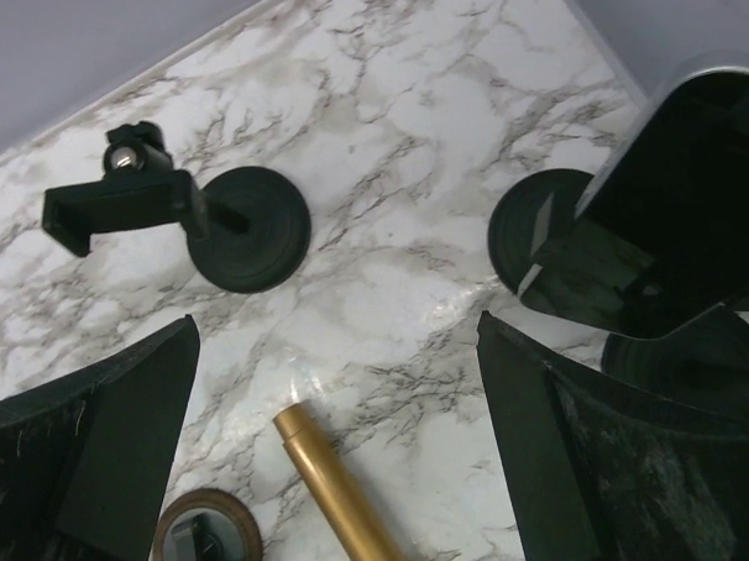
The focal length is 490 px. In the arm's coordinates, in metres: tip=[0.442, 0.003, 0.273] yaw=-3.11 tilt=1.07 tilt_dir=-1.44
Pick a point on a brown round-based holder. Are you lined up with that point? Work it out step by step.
Brown round-based holder: at (203, 499)
Where the gripper would land if lowered vertically: (407, 350)
Offset right in the picture ≈ -0.171 m
Offset up in the picture ≈ -0.120 m
Picture right, in the arm's axes = (cos(yaw), sin(yaw)) = (cos(-3.11), sin(-3.11)) = (-1.000, -0.032)
Picture up, in the arm's axes = (-sin(yaw), cos(yaw)) = (0.032, -1.000)
Move = offset right * picture right + offset up * picture up = -0.171 * (-1.000, -0.032) + (-0.120) * (0.032, -1.000) = (0.167, 0.125) m
Goal = tip + move = (0.442, 0.003) + (0.167, 0.125) = (0.609, 0.128) m
Length of the move = sqrt(0.167^2 + 0.125^2) = 0.209 m
Lined up (within 0.02 m)? 0.209 >= 0.02, so no
